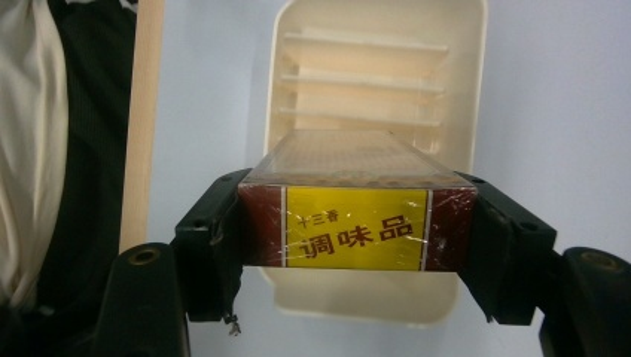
[INFO] point (x=133, y=262) depth estimate: 66 millimeters
[INFO] larger camera distance the seasoning box at (x=356, y=226) or point (x=40, y=140): point (x=40, y=140)
[INFO] point (x=29, y=192) depth from viewpoint: 286 millimeters
[INFO] camera depth of point (x=484, y=92): 302 millimeters
[INFO] point (x=113, y=97) / the seasoning box at (x=356, y=226) distance: 330 millimeters
